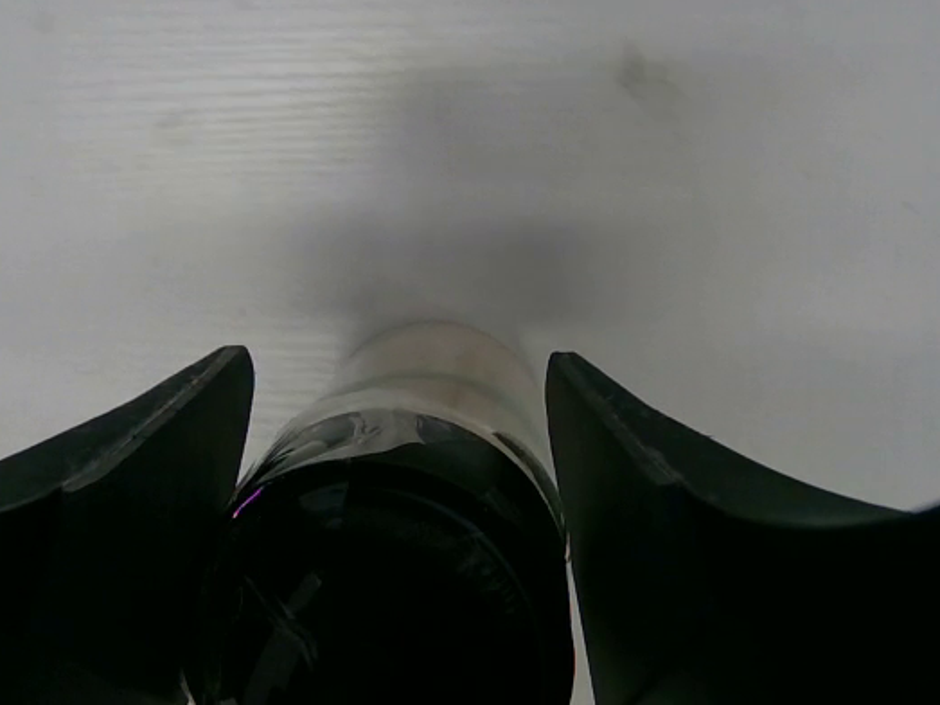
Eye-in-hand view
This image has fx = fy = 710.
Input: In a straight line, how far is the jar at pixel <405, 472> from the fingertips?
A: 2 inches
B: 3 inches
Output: A
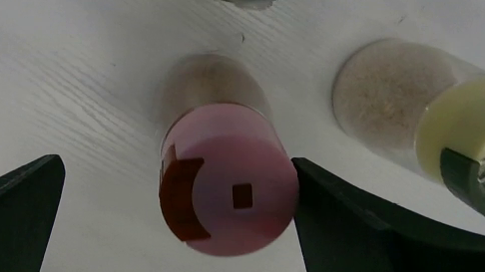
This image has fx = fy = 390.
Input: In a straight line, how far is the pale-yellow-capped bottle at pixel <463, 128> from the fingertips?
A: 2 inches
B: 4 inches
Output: B
